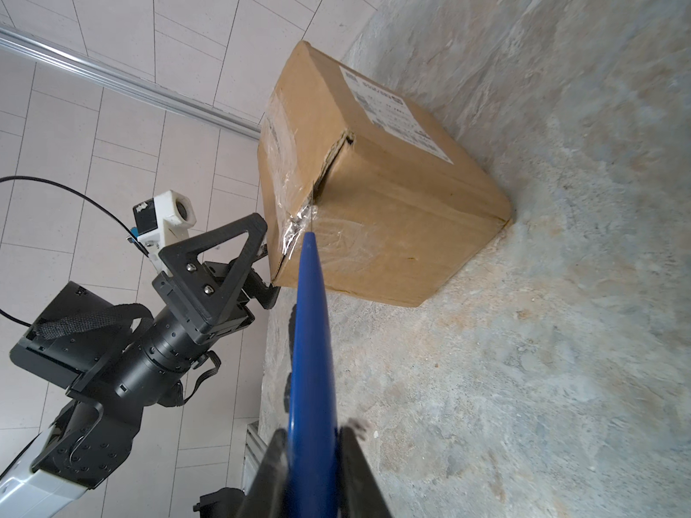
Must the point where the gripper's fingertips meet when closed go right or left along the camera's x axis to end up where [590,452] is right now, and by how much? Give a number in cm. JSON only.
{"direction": "right", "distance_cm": 15.8}

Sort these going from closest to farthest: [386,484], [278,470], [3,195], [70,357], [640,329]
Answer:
[278,470]
[640,329]
[70,357]
[386,484]
[3,195]

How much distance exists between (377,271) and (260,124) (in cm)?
70.4

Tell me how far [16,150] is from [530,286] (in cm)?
89.6

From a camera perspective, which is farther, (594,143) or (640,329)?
(594,143)

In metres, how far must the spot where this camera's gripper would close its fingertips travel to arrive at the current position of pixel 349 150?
0.140

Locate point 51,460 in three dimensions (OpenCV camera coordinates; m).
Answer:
(-0.252, 0.161, 0.206)

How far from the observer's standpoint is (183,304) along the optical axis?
20.9 cm

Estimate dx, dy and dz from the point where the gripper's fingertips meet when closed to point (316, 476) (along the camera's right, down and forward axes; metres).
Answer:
(0.007, -0.009, -0.024)

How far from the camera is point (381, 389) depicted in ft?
1.099

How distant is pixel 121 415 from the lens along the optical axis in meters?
0.229

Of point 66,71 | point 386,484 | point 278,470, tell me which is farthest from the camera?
point 66,71

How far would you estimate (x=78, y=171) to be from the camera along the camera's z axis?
58.5cm

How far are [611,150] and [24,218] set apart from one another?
0.885 meters

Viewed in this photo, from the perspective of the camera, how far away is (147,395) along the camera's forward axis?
24.3 cm

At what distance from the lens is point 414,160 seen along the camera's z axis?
199mm

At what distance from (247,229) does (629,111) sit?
25.4cm

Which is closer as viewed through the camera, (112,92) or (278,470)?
(278,470)

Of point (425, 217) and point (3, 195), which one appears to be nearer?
point (425, 217)

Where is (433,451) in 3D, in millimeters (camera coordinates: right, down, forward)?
(79, 165, 268)

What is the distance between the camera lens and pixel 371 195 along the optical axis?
0.637ft

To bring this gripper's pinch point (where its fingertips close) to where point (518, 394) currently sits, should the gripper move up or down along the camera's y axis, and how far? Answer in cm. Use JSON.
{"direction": "down", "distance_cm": 3.6}

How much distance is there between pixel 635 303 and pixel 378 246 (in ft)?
0.488

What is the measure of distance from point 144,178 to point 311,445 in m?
0.788

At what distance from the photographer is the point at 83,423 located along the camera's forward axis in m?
0.219

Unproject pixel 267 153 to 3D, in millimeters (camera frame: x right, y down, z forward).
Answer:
(-74, -90, 267)

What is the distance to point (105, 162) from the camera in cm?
61.4
